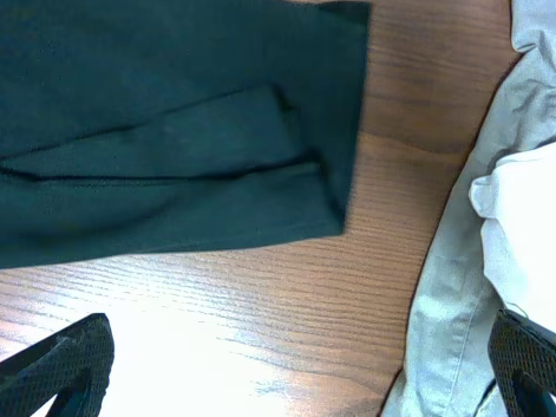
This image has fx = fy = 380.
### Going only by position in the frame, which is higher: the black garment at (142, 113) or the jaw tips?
The black garment at (142, 113).

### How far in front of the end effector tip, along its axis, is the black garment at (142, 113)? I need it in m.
0.205 m.

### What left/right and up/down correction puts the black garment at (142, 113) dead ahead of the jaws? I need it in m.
Left: 0.113 m and up: 0.015 m.

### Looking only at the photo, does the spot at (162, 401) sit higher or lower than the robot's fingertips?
Lower.

